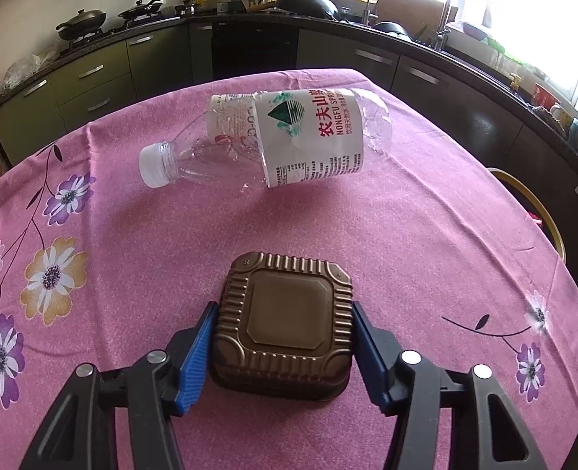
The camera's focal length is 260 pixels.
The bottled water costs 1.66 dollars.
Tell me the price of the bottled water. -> The bottled water costs 1.66 dollars.
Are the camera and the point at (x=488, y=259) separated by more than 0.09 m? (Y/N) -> Y
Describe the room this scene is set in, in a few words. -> a kitchen with dark counters
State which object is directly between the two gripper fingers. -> a brown ribbed container
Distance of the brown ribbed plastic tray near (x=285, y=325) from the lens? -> The depth at the brown ribbed plastic tray near (x=285, y=325) is 0.10 m.
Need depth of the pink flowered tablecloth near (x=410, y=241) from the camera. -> The camera sees the pink flowered tablecloth near (x=410, y=241) at a depth of 0.17 m.
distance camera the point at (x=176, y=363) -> In this image, the depth of the point at (x=176, y=363) is roughly 0.07 m.
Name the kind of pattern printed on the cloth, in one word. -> floral
